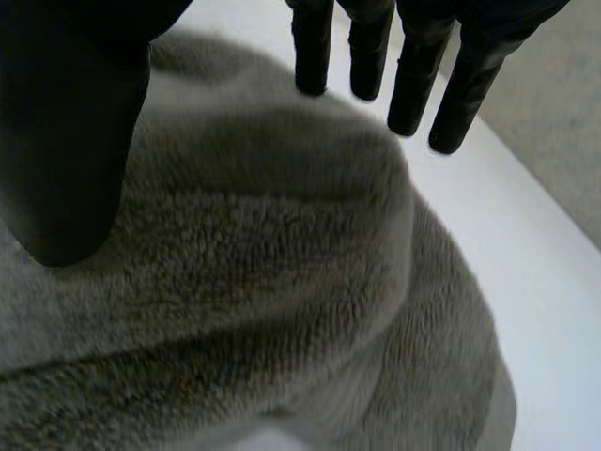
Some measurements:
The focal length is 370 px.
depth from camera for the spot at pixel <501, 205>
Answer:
50.1 cm
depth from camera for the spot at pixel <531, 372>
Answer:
30.7 cm
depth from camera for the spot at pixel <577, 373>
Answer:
33.4 cm
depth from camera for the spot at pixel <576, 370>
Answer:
33.6 cm
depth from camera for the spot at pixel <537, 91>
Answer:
67.0 cm
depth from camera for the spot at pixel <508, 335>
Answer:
32.3 cm
